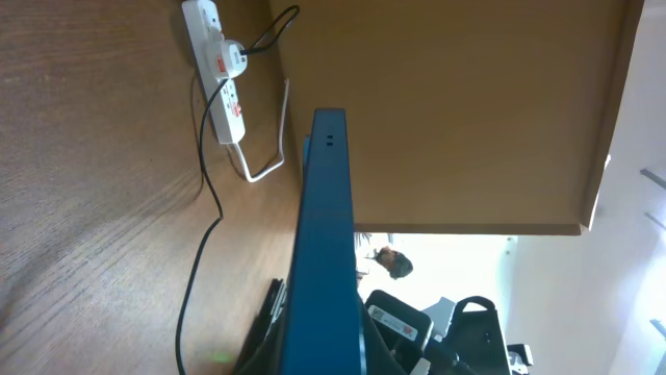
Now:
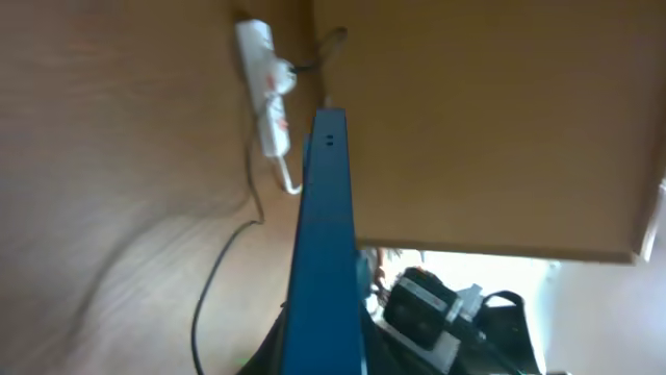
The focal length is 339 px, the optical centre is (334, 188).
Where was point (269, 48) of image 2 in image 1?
[217, 28]
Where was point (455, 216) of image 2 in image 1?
[418, 197]
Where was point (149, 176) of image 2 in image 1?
[83, 170]
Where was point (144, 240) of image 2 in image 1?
[82, 239]
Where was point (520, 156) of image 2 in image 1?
[478, 137]
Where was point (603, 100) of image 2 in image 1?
[552, 81]
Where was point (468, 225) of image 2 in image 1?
[431, 206]
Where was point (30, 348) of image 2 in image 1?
out of view
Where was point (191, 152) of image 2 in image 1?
[134, 142]
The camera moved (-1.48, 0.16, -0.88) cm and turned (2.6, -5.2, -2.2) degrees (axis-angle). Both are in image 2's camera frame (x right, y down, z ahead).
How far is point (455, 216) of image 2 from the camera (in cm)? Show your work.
Match in image 1: (418, 197)
Lens distortion: small
Corrected for the turn = (418, 197) rotated by (-2.6, 5.2, 2.2) degrees = (451, 217)
Parallax in x = 451 - 455 = -4 px, too small to triangulate
Depth by eye ≈ 94.0 cm
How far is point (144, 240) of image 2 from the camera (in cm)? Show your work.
Match in image 1: (82, 239)
Lens distortion: small
Corrected for the turn = (82, 239) rotated by (-2.6, 5.2, 2.2) degrees = (123, 243)
Parallax in x = 123 - 144 = -21 px
Pixels from centre = 123 - 334 = -211 px
Depth = (focal length × move right - pixels from centre × move ahead) / parallax = (339 × (-1.48) - (-211) × (-0.88)) / (-21) = (-501.72 - 185.68) / (-21) = -687.4 / (-21) = 32.7 cm
